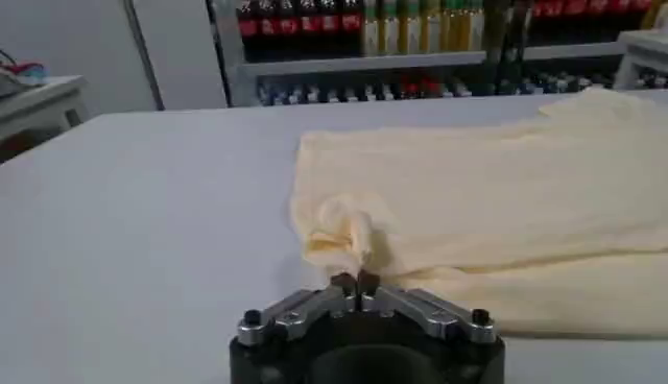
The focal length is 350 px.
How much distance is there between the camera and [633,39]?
101.3cm

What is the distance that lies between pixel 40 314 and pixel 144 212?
0.344ft

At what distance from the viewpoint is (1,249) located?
0.864ft

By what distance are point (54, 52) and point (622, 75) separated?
8.299ft

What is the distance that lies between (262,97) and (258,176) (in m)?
1.055

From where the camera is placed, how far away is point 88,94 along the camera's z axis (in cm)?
193.2

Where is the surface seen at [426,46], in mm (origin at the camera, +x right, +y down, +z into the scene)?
(321, -528, 1206)

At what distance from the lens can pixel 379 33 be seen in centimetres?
120.3

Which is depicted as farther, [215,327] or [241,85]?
[241,85]

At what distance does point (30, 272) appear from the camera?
240mm

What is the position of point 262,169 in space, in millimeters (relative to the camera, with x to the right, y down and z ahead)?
(-74, -27, 352)

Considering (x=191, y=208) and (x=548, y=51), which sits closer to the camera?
(x=191, y=208)

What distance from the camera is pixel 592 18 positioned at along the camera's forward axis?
1.148 meters

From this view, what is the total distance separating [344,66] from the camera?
124.0 cm

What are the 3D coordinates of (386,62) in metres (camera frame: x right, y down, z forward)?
(0.183, -0.476, 1.218)

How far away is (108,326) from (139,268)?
4.6 cm

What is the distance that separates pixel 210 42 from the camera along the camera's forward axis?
1.766 m

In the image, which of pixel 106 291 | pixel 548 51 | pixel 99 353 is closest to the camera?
pixel 99 353

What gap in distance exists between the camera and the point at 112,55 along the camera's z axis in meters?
1.813

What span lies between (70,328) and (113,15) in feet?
6.691

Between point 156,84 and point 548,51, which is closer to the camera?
point 548,51

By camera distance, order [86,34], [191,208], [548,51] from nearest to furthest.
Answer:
[191,208] → [548,51] → [86,34]

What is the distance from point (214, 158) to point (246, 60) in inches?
39.15
